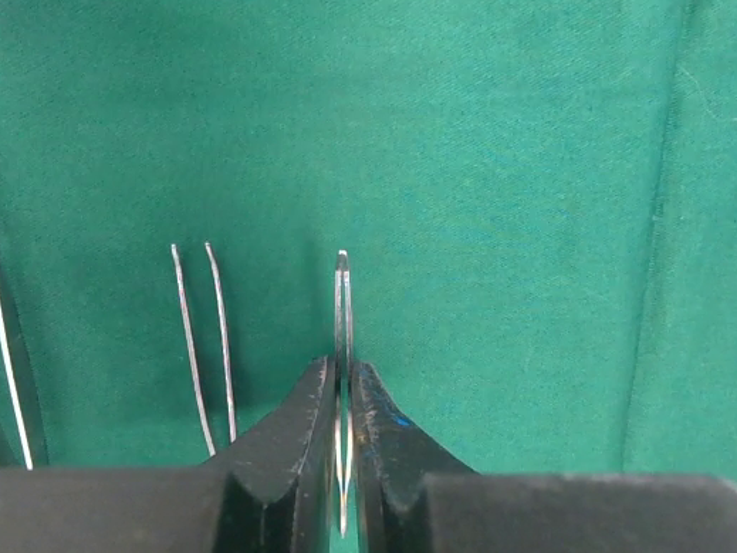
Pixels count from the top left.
Distance of the spot at (x=413, y=334) from the lens? Round it.
Answer: around 0.15 m
Is the spot at (x=73, y=212) in excess of 0.2 m from the lens?
Answer: no
Guess how far the spot at (x=592, y=317) is from the lens. Round it.
Answer: around 0.16 m
Figure out whether the spot at (x=307, y=128) or the spot at (x=475, y=357) is nearer the camera.
Answer: the spot at (x=307, y=128)
Checking: how far is the spot at (x=572, y=334) from my camera right now? Round it.
Answer: around 0.16 m
Could you check if the spot at (x=53, y=30) is closer to the camera than 0.2 m?
Answer: yes
